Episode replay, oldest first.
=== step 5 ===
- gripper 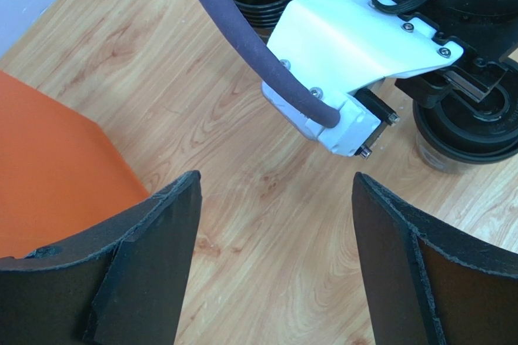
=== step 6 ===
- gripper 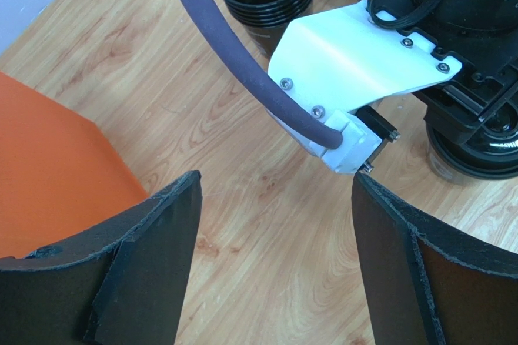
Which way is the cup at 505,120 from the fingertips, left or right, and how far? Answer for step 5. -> 159 millimetres right
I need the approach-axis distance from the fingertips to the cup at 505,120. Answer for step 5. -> 98 millimetres
